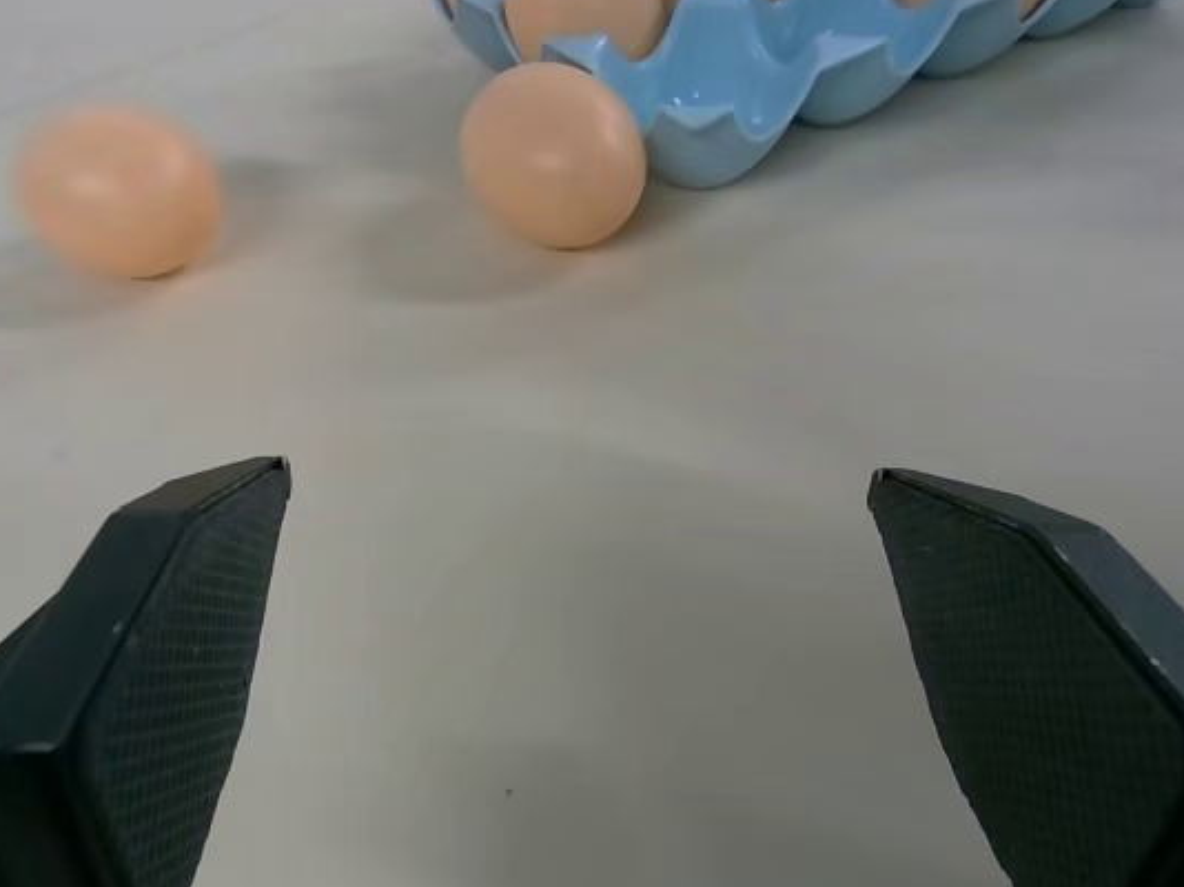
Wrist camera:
**Question:** Wider than 3 inches? I mean the egg at (553, 147). (Y/N)
**Answer:** N.

**Question:** The egg at (553, 147) — depth? Report lengths in inches. Digits only.
**Answer:** 7.6

